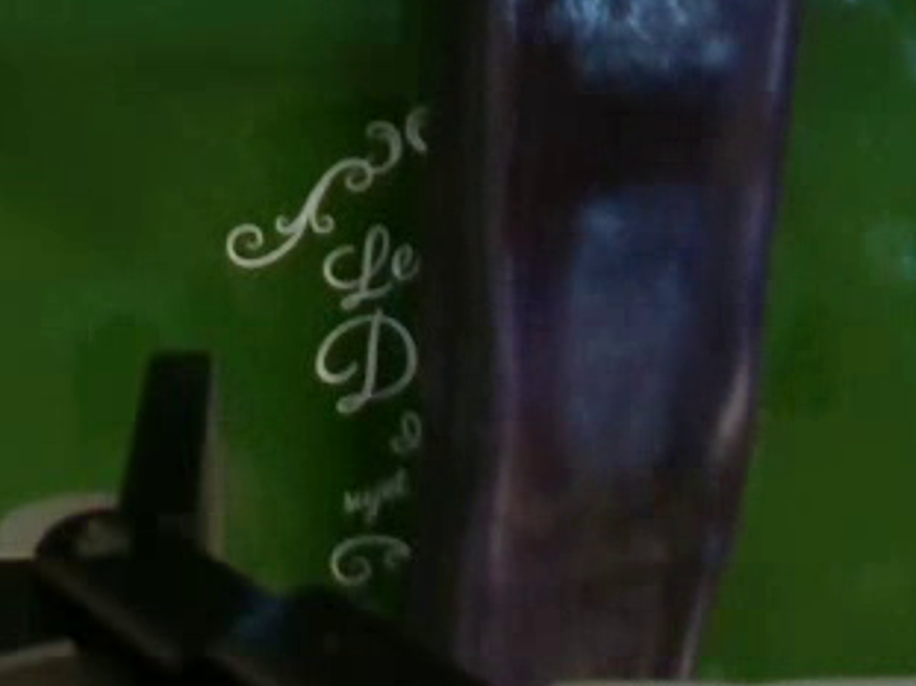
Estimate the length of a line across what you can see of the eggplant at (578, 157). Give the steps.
Physical size ≈ 3.9 cm
Edges: (450, 152), (783, 165)
Size in the image = √((783 − 450)² + (165 − 152)²) = 333 px
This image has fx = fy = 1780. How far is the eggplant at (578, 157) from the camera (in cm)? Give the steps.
Distance = focal length × physical size ÷ size in the image = 1780 × 3.9 ÷ 333 = 20.8 cm
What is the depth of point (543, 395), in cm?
20.6
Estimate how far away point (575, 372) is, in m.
0.206
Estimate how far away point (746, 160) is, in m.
0.207
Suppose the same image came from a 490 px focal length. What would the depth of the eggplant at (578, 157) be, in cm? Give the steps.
Distance = focal length × physical size ÷ size in the image = 490 × 3.9 ÷ 333 = 5.7 cm
